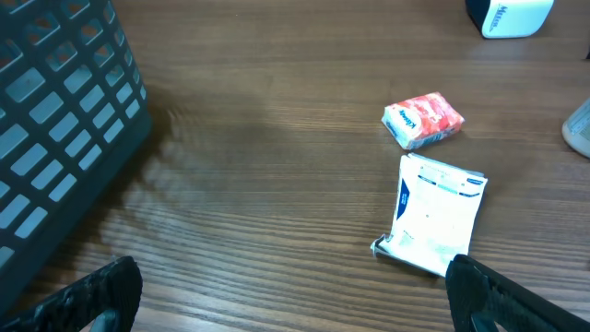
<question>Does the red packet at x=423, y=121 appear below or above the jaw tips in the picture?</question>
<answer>above</answer>
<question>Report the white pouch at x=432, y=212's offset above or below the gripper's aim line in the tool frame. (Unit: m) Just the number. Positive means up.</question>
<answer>-0.085</answer>
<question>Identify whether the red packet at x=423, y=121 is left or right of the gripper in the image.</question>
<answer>right</answer>
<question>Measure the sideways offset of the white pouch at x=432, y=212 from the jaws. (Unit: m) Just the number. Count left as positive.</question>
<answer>-0.125</answer>
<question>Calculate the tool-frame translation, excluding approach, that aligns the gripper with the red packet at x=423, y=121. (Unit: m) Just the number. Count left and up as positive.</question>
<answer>(-0.139, -0.026)</answer>
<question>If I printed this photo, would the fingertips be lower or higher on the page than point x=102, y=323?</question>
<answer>higher</answer>
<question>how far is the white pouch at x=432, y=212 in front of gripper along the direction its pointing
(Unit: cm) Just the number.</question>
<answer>15.6</answer>
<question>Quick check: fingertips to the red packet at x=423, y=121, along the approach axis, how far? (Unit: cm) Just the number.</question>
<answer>24.4</answer>
